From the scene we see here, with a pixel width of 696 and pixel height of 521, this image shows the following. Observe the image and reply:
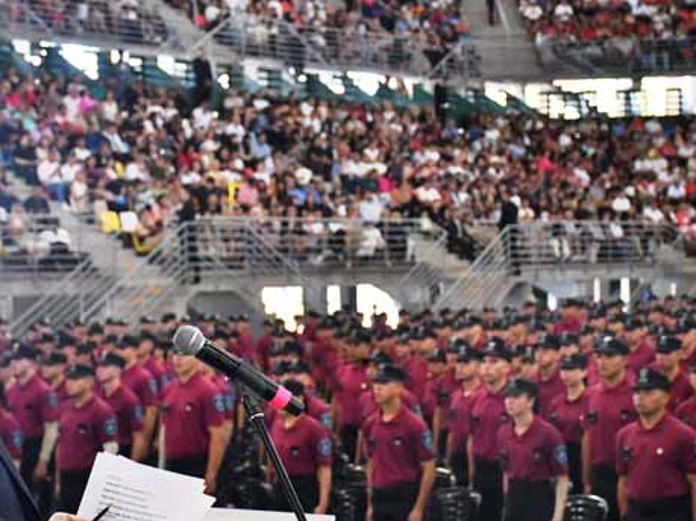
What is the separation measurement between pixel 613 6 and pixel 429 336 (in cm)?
2537

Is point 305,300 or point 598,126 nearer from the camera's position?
point 305,300

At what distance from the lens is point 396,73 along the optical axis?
32.6m

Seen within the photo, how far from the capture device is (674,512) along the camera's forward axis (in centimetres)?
768

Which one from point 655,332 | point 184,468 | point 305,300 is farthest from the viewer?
point 305,300

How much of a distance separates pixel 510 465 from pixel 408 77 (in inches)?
992

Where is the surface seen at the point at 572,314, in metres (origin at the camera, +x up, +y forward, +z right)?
(-0.70, 18.16, 2.92)

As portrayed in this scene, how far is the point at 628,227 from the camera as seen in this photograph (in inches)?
1134

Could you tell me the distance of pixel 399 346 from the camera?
579 inches

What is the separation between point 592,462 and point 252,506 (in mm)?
2410

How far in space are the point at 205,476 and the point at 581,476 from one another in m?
2.85

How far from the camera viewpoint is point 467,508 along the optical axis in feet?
29.2

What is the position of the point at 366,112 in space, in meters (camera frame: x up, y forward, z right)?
(3.21, 30.46, 0.40)

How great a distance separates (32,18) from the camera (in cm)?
2489

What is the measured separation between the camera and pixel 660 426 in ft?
25.7

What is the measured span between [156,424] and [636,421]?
19.2 feet

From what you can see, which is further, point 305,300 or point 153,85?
point 153,85

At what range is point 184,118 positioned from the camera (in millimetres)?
25871

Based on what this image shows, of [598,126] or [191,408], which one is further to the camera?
[598,126]

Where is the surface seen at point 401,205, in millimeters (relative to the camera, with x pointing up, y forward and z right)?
(1032, 26122, 991)

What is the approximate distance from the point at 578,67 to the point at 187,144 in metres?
14.8

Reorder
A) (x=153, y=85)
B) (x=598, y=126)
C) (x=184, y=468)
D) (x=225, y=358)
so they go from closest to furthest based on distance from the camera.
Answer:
(x=225, y=358) < (x=184, y=468) < (x=153, y=85) < (x=598, y=126)

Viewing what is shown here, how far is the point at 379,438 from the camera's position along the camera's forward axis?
8.94 m
